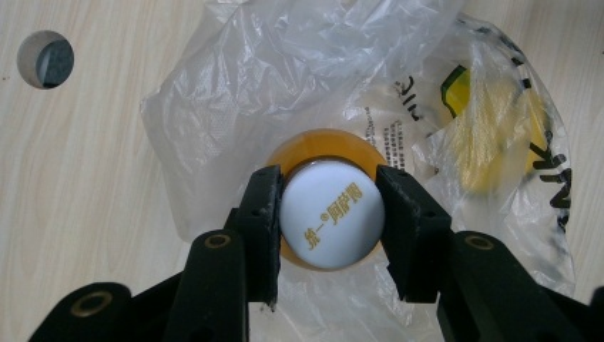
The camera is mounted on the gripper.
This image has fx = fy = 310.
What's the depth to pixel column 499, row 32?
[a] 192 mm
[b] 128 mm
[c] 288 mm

[a] 192 mm

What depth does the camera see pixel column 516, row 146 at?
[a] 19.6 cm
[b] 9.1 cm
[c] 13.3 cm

[a] 19.6 cm

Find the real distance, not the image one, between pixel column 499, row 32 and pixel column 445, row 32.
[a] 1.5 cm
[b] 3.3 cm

[b] 3.3 cm

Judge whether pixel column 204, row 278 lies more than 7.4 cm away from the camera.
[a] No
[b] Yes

[a] No

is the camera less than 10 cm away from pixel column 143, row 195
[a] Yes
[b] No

[b] No

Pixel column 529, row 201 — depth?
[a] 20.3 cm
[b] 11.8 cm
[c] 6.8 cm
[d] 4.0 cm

[a] 20.3 cm

